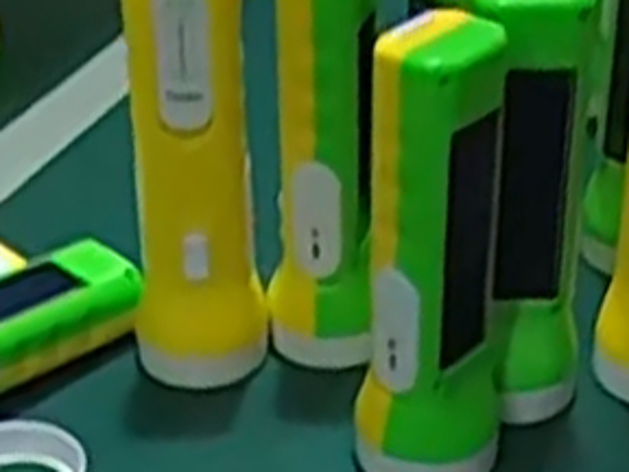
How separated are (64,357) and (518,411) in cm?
18.2

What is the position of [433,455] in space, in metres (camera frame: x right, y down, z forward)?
(0.042, 0.078, 0.547)

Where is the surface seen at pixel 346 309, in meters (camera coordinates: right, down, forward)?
(0.013, 0.029, 0.616)

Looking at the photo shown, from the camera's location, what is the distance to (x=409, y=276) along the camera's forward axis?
514mm

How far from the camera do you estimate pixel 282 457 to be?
574 mm

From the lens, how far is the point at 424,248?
510mm

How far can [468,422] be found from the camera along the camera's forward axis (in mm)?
546

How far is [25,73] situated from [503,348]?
1.065 meters

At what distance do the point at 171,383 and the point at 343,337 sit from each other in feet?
0.236

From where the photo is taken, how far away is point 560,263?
572 millimetres

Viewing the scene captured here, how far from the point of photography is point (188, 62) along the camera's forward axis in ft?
1.803

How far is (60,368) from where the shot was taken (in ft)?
2.020

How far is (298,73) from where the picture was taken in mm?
567

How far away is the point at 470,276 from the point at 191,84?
0.394 feet

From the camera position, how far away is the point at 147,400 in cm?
60.8

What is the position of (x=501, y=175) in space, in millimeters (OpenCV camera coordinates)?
(63, -20, 533)
